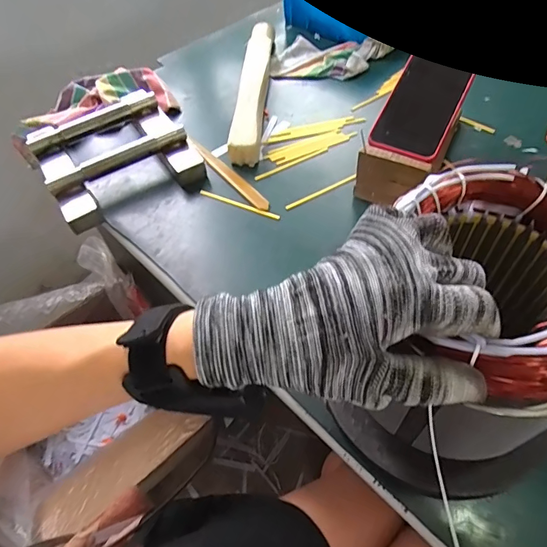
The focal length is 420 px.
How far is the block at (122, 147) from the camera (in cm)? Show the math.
Edge pixels: (46, 186), (184, 129)
Physical size ≈ 19.8 cm
Apparent size = √((184 - 46)² + (186 - 129)²) = 149 px
Distance from the camera = focal length · physical size / apparent size = 420 · 19.8 / 149 = 55.8 cm
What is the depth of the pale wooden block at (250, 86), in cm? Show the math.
Edge pixels: (260, 22), (241, 166)
Physical size ≈ 22.1 cm
Apparent size = √((260 - 241)² + (166 - 22)²) = 145 px
Distance from the camera = focal length · physical size / apparent size = 420 · 22.1 / 145 = 64.0 cm
